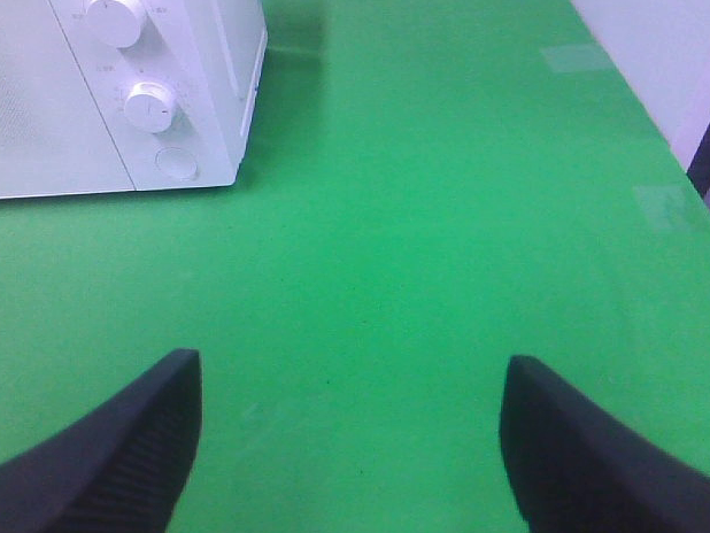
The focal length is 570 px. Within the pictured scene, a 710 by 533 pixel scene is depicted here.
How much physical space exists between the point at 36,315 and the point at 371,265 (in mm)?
270

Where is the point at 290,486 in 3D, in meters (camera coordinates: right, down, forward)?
(-0.040, 0.135, 0.361)

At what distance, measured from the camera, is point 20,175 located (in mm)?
502

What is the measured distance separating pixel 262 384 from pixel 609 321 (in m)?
0.252

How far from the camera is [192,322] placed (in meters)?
0.447

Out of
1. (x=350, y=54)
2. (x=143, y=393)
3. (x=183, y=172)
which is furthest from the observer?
(x=350, y=54)

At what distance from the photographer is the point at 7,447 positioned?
0.392m

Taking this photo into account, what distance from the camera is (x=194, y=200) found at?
53.8cm

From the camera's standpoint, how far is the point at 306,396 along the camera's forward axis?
1.307 feet

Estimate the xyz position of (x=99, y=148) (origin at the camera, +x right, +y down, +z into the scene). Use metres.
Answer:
(-0.215, -0.099, 0.484)

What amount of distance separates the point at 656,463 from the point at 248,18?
60.3 cm

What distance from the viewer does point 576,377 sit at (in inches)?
15.45

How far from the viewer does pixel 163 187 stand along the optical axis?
20.58 inches

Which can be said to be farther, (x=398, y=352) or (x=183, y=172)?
(x=183, y=172)

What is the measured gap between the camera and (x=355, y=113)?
0.614 metres

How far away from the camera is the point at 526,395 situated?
4.28 inches

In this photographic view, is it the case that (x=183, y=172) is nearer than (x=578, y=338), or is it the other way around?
(x=578, y=338)

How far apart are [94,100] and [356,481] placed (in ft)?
1.128

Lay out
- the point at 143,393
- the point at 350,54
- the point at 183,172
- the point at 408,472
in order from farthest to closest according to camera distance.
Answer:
the point at 350,54 > the point at 183,172 > the point at 408,472 > the point at 143,393

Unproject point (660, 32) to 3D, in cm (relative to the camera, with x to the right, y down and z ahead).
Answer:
(30.6, -23.5, 57.3)

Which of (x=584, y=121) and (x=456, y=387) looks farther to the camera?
(x=584, y=121)

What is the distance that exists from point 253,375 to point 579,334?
0.767ft

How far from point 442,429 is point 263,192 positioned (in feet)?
0.913
